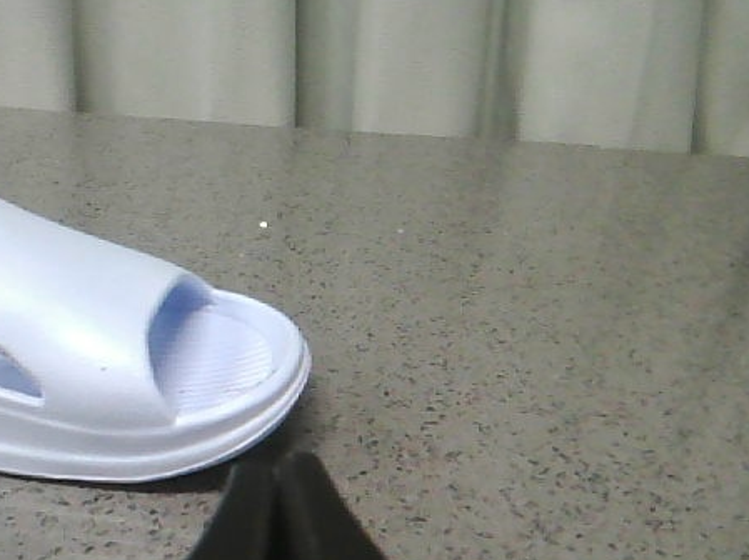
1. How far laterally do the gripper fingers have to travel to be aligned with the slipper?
Left by 75mm.
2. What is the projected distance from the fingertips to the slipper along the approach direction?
115mm.
